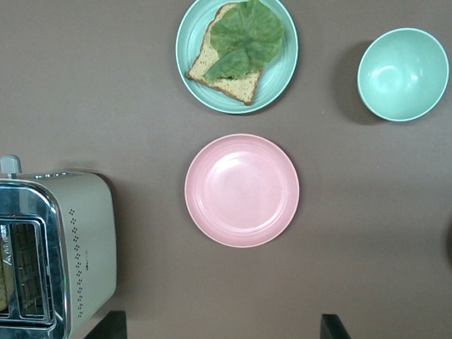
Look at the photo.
Input: Of the right or left border of the picture, which does the toaster sit nearer to?
Output: Left.
Input: Suppose the toaster and a cup placed at the exact middle of the image trade positions. Which way does the cup travel, left or right?
Output: Left.
